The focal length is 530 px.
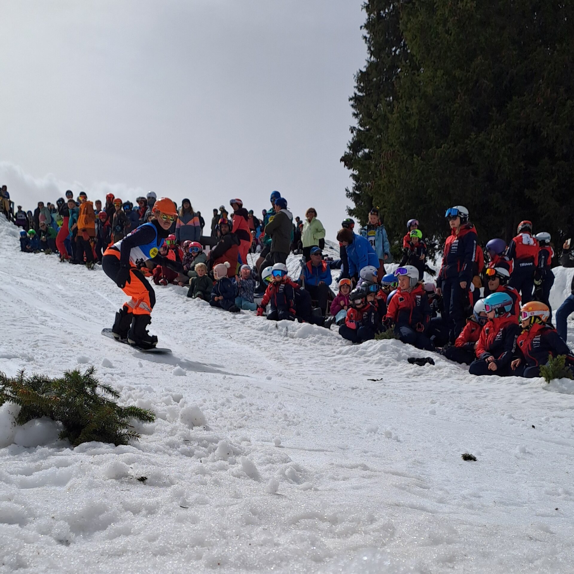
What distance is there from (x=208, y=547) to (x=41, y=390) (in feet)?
5.01

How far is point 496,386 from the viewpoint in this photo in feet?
20.7

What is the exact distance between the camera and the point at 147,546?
6.64 feet

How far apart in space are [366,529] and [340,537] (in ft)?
0.44

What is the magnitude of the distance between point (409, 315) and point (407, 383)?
7.38ft

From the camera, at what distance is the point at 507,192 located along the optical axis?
48.9 ft

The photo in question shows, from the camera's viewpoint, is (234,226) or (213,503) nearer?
(213,503)

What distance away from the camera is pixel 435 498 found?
2.87m

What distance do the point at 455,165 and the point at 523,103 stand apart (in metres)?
2.33

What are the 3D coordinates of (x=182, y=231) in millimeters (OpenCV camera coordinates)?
(-2808, -1491, 14266)

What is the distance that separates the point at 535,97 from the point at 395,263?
610cm

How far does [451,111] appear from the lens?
15648 mm

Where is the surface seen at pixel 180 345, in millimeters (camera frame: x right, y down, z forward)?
(-1625, 896, 8094)

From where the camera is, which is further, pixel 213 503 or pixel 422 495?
pixel 422 495

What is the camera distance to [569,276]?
521 inches

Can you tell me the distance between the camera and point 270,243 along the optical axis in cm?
1305

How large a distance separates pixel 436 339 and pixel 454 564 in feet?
23.6

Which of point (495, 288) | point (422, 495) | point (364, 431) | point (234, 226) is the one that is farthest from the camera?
point (234, 226)

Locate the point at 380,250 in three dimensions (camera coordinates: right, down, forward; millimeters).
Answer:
(2037, -805, 11570)

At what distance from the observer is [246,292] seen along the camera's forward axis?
11.6 m

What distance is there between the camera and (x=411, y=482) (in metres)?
3.08

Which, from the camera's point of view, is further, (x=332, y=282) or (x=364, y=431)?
(x=332, y=282)

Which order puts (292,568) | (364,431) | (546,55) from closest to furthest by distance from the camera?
(292,568) → (364,431) → (546,55)
